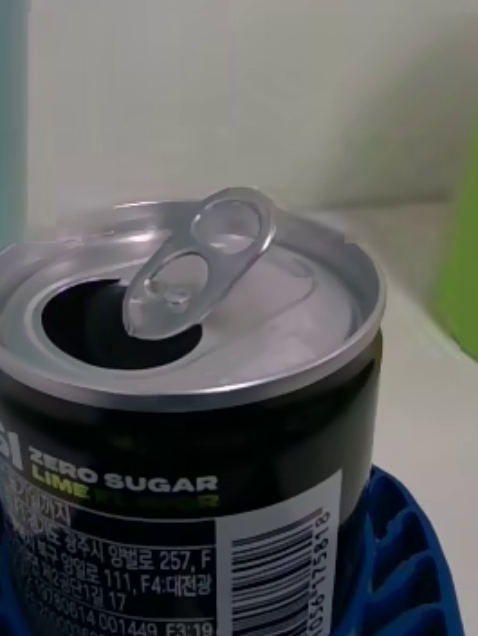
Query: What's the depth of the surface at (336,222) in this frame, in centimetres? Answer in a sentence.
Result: The estimated depth of the surface at (336,222) from the camera is 48.2 cm.
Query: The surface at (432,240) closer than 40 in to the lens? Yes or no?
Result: yes
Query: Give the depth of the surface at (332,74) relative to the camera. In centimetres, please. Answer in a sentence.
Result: The camera sees the surface at (332,74) at a depth of 43.8 cm.
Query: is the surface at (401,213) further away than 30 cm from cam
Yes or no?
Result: yes
